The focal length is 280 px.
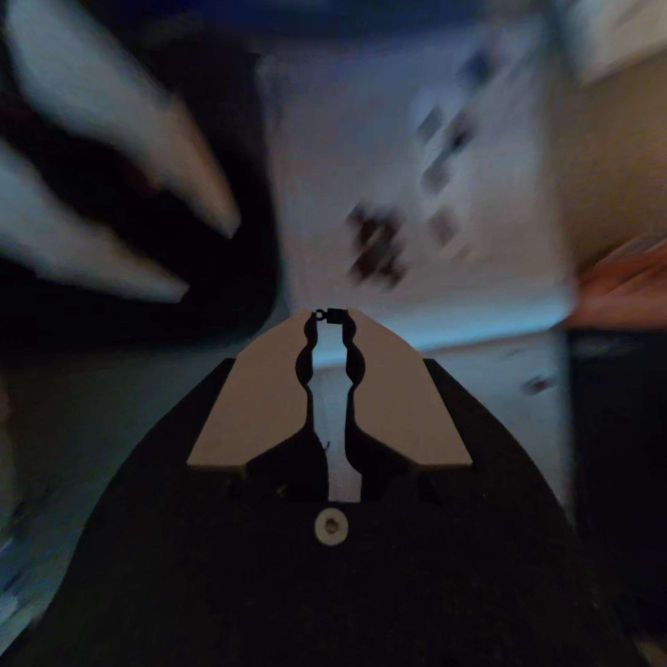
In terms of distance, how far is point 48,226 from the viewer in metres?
0.106

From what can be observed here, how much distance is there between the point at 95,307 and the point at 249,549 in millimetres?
184

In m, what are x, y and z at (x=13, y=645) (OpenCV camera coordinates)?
(-0.217, 0.212, 0.190)

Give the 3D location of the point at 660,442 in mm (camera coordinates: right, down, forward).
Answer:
(170, 57, 146)

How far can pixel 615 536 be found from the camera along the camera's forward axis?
167mm

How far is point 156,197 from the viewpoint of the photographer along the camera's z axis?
165 mm

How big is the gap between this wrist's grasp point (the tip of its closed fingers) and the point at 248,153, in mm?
122

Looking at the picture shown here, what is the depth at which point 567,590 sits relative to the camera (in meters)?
0.045

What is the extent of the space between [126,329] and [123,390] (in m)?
0.045

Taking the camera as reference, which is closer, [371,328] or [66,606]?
[66,606]

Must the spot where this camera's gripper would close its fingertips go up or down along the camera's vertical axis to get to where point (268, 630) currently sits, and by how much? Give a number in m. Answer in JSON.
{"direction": "down", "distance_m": 0.051}

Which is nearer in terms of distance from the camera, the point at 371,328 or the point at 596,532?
the point at 371,328

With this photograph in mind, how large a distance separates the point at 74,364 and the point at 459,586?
0.772 feet

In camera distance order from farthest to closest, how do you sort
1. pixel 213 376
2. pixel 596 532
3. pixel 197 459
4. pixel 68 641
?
pixel 596 532 > pixel 213 376 > pixel 197 459 > pixel 68 641

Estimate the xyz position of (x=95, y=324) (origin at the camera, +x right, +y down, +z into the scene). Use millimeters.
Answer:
(-144, -5, 169)

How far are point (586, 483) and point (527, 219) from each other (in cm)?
17.8

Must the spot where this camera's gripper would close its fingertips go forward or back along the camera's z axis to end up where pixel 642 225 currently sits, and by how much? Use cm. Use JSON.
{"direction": "forward", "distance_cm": 4.9}

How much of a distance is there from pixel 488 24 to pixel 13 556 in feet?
1.534

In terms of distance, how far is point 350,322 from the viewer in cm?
11.3

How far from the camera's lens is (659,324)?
138 mm

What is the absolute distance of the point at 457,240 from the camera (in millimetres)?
186

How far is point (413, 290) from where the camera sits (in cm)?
18.5

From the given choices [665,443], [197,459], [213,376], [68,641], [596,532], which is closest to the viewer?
[68,641]

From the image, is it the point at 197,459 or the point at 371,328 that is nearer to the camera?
the point at 197,459

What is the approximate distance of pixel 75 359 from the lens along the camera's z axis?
182 mm

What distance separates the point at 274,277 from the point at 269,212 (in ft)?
0.133

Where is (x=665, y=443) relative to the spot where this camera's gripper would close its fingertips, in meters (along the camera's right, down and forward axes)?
(0.173, 0.067, 0.001)
